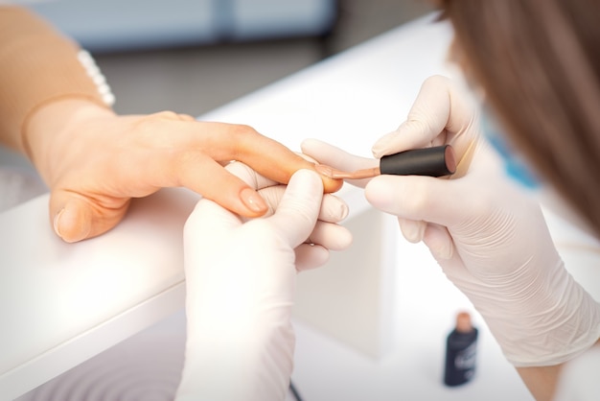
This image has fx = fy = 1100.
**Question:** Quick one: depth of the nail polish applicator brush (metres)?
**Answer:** 0.612 metres

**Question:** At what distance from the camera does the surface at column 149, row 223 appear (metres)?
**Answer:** 0.644 metres

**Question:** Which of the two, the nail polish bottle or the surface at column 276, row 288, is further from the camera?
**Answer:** the nail polish bottle

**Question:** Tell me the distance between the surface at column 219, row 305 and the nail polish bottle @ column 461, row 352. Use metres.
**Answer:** 0.257 metres

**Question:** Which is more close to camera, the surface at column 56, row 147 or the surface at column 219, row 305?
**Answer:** the surface at column 219, row 305

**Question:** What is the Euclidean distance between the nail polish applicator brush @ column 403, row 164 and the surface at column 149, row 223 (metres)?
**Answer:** 0.153 metres

